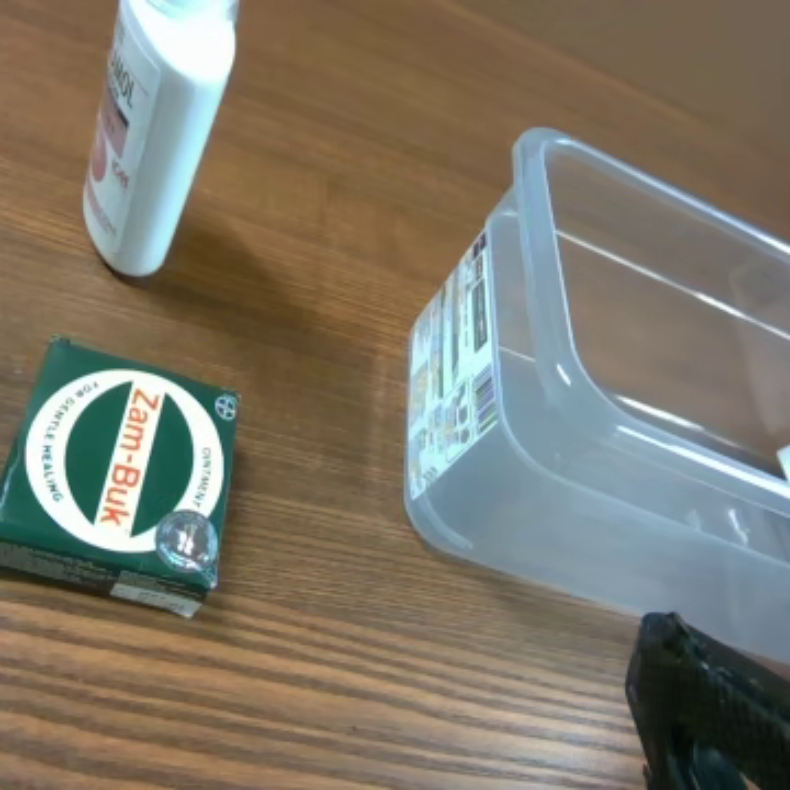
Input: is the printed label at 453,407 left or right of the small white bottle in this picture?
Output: Right.
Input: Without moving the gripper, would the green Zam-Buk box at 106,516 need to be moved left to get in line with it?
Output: No.
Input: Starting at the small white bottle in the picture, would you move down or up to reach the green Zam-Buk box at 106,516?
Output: Down.
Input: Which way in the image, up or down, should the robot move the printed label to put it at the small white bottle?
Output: Up.
